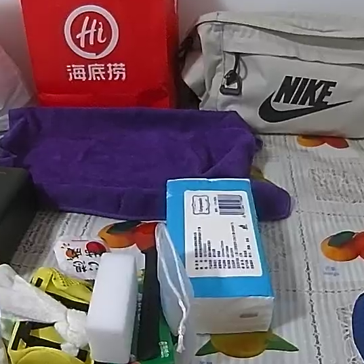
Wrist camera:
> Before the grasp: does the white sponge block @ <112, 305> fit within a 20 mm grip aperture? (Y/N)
N.
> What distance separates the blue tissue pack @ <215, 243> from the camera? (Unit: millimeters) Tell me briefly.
That's 364 mm.
